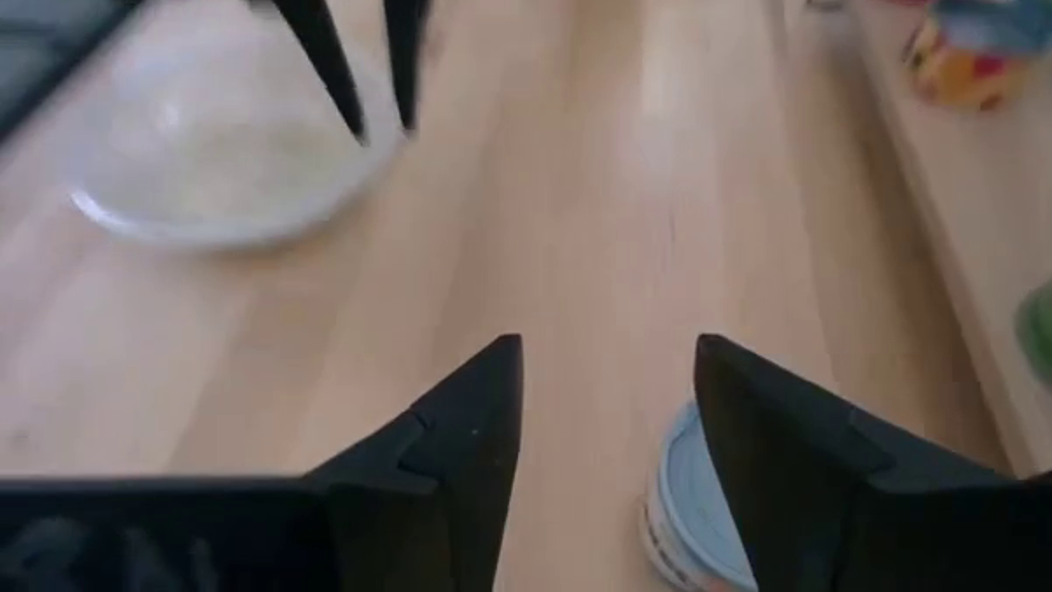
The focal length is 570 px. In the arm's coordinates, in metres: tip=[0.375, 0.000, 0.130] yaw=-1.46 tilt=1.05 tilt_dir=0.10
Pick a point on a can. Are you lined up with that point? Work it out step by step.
Can: at (974, 48)
Where the gripper would land if lowered straight down: (580, 558)
Offset right in the image ≈ 0.202 m
Offset up in the image ≈ 0.219 m
Image right, in the arm's axes = (cos(yaw), sin(yaw)) = (cos(-1.46), sin(-1.46)) = (0.111, -0.994)
Image up, in the arm's axes = (-sin(yaw), cos(yaw)) = (0.994, 0.111)
Move = offset right · image right + offset up · image up = 0.202 · (0.111, -0.994) + 0.219 · (0.994, 0.111) = (0.240, -0.176) m
Goal = tip + move = (0.375, 0.000) + (0.240, -0.176) = (0.615, -0.176) m
Distance to move = √(0.240² + (-0.176)²) = 0.298 m
Lined up (within 0.02 m)? 0.298 ≥ 0.02, so no
